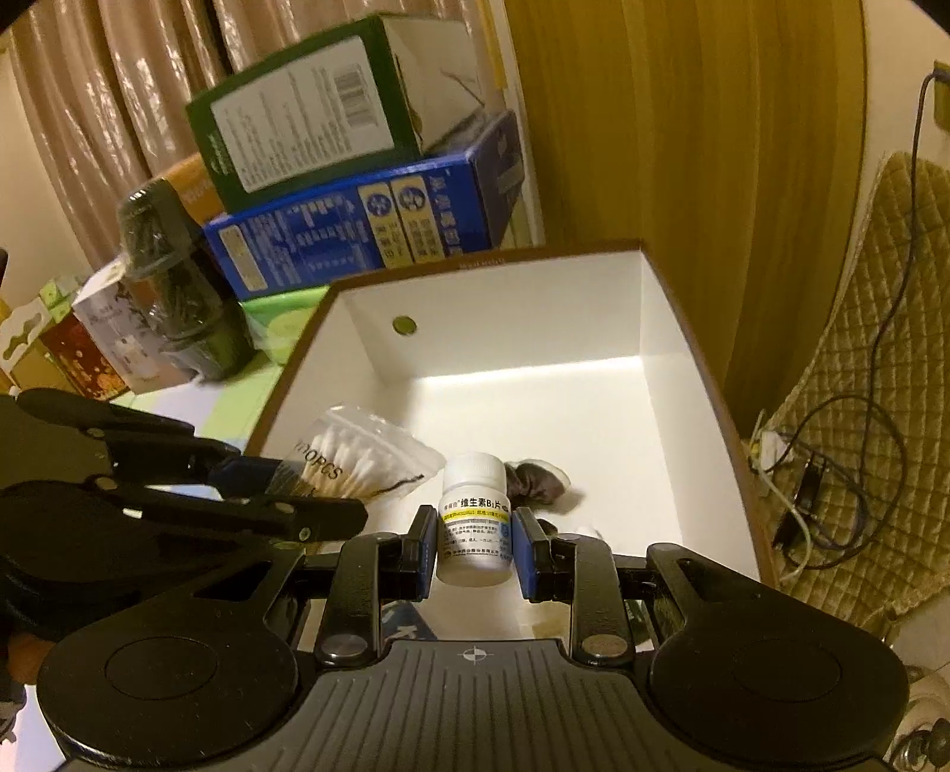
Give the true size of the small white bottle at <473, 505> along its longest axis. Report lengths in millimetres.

39 millimetres

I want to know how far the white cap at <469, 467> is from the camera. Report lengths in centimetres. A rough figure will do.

13 centimetres

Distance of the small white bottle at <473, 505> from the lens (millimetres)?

117 millimetres

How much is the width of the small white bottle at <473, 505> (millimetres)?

18 millimetres

